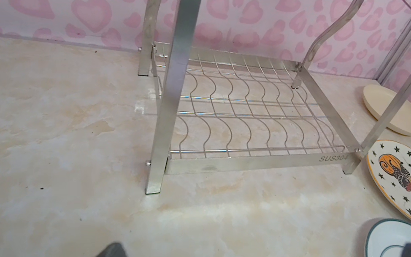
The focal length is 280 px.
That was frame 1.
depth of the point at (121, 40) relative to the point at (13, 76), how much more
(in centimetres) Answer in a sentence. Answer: From the viewpoint, the point at (121, 40) is farther than the point at (13, 76) by approximately 14 cm.
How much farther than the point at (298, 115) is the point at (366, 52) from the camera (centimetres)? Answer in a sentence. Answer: Compared with the point at (298, 115), the point at (366, 52) is farther from the lens by 20 cm.
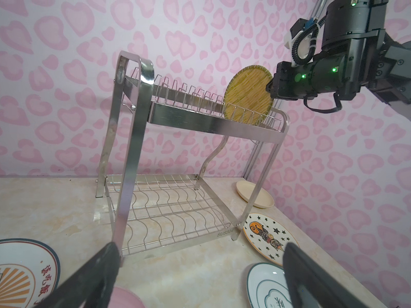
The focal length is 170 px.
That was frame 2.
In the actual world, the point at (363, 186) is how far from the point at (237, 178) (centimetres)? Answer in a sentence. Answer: The actual distance between the point at (363, 186) and the point at (237, 178) is close to 55 cm.
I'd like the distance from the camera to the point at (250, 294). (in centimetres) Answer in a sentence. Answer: The point at (250, 294) has a depth from the camera of 42 cm.
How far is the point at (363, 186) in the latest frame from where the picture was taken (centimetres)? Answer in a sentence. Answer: The z-distance from the camera to the point at (363, 186) in the latest frame is 68 cm.
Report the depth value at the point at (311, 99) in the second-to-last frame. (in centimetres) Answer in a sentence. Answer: In camera coordinates, the point at (311, 99) in the second-to-last frame has a depth of 70 cm.
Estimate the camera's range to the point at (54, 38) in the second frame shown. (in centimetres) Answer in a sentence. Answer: The distance between the lens and the point at (54, 38) in the second frame shown is 45 cm.
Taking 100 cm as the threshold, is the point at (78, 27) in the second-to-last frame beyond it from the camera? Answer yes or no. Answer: no
